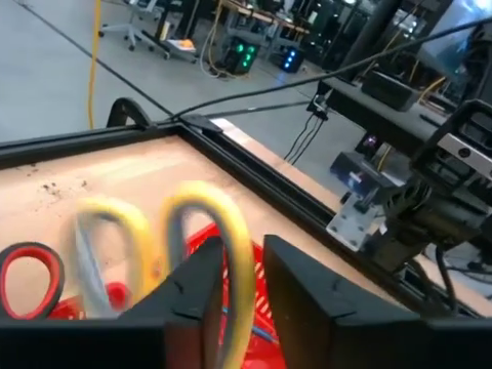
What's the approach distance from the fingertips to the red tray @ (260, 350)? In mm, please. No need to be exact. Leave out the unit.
124

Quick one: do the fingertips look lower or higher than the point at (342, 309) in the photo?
higher

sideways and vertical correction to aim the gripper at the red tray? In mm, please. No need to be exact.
34 to the right / 174 down

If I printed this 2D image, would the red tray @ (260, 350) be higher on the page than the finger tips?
no

